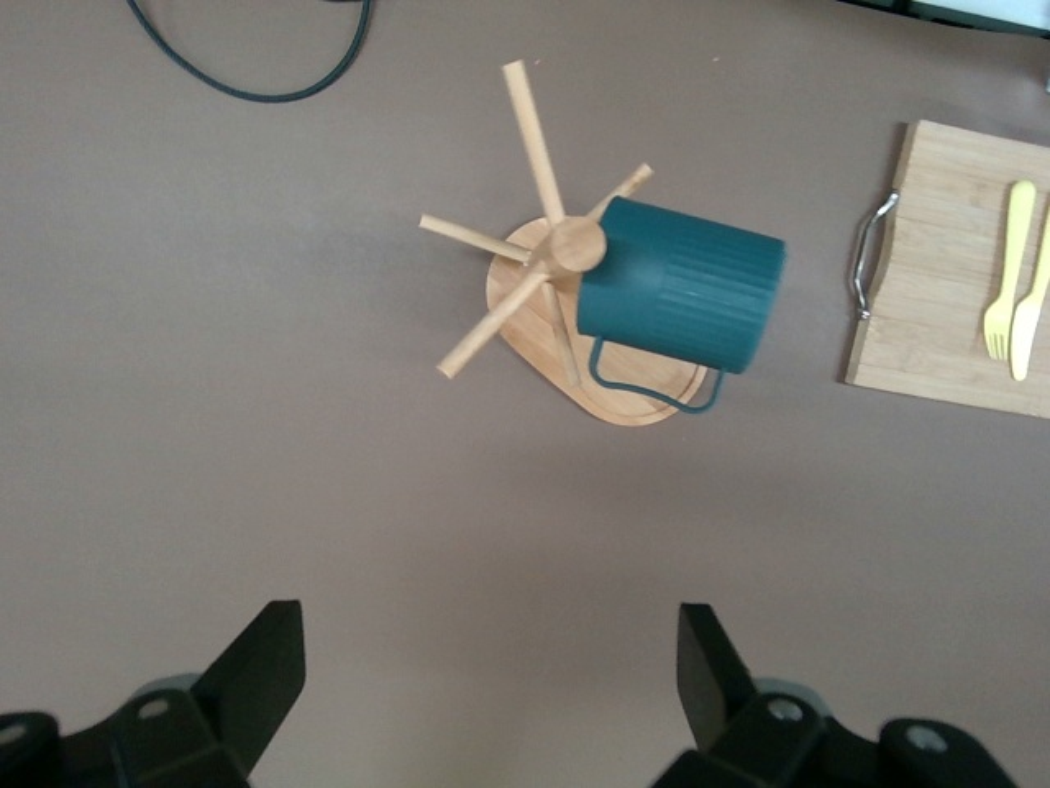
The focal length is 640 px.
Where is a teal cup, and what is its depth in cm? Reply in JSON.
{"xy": [683, 286], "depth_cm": 31.8}
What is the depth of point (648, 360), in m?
0.578
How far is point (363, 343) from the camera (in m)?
0.565
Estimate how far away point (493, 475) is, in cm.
59.3
